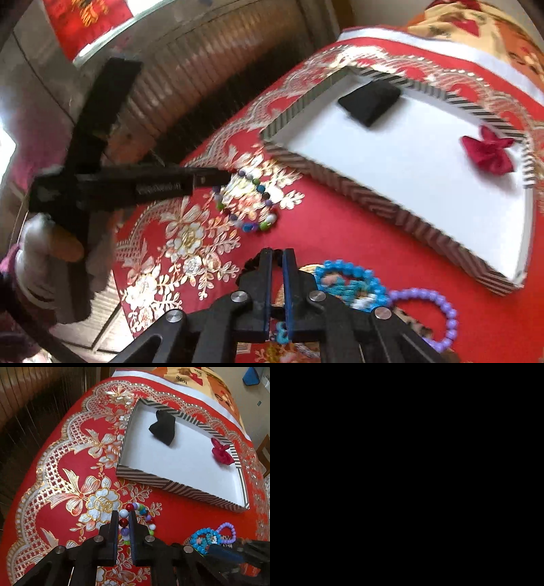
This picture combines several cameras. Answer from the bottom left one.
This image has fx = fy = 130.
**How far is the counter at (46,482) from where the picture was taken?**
16.7 cm or so.

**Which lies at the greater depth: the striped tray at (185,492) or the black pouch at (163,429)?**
I think the black pouch.

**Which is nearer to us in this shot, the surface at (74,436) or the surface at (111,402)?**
the surface at (74,436)

